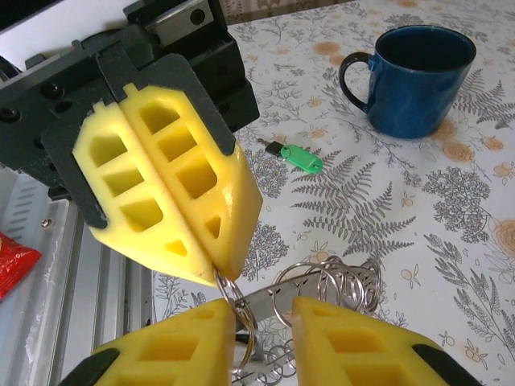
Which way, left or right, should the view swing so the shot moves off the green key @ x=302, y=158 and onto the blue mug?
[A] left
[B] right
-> B
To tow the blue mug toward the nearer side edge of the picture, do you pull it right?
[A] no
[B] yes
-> B
